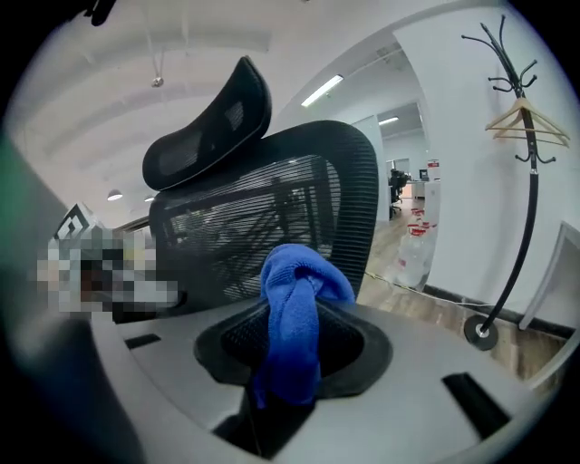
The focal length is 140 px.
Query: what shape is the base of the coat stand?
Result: The base is round, like a disc.
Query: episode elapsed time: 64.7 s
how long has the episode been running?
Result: 64.7 s
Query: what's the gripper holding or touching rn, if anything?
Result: a blue cloth
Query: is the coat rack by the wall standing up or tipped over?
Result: The coat rack is standing upright.
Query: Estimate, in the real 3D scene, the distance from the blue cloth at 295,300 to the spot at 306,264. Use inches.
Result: 1.0
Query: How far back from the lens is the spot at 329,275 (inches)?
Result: 3.7
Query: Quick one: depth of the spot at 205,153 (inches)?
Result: 7.7
